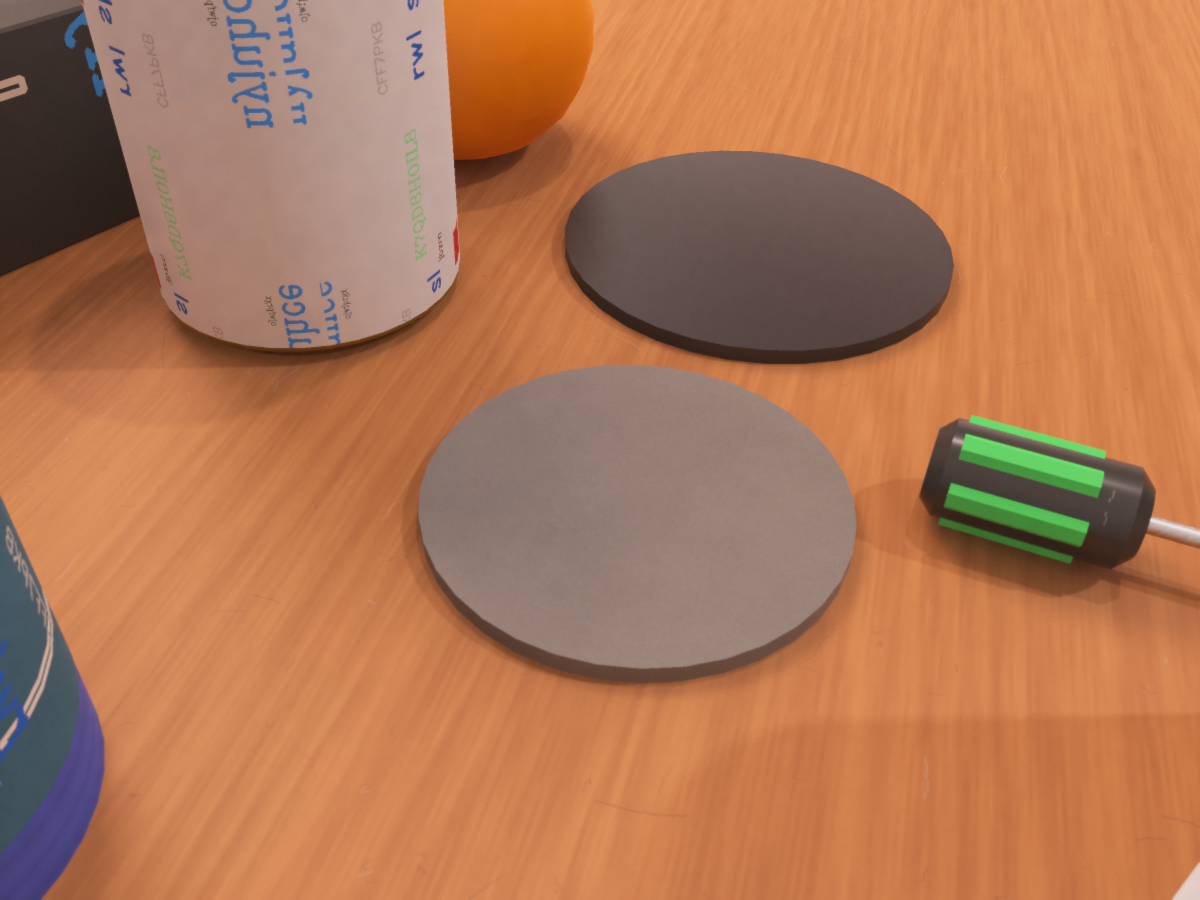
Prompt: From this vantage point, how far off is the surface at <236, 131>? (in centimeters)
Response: approximately 22.1 centimetres

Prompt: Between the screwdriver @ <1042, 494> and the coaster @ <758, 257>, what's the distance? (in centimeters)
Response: approximately 11.2 centimetres

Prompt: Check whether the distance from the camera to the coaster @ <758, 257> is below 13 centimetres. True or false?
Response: false

